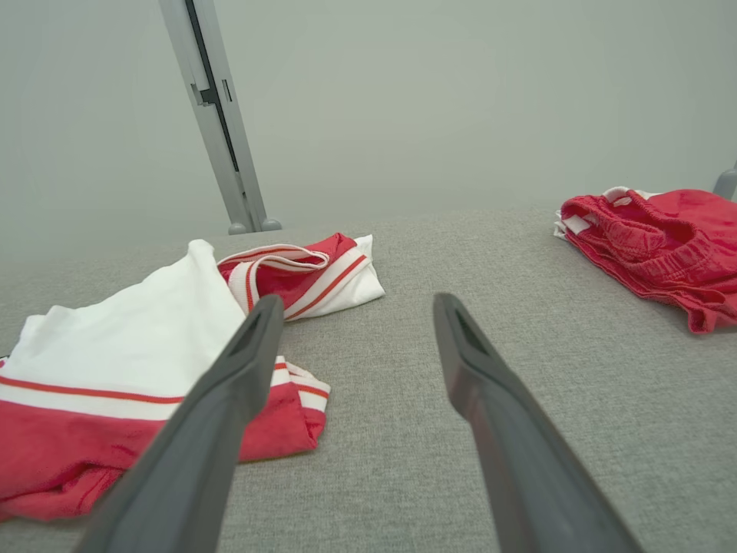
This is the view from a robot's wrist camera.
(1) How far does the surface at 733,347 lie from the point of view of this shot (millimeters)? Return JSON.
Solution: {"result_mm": 228}
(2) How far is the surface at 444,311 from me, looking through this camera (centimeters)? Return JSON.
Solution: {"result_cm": 9.9}
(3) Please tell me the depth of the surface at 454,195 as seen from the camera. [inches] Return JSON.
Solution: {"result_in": 29.7}
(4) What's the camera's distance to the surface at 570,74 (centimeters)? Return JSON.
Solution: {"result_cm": 65.7}
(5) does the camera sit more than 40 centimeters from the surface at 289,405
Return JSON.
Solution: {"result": false}
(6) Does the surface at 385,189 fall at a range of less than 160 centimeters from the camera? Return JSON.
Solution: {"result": true}
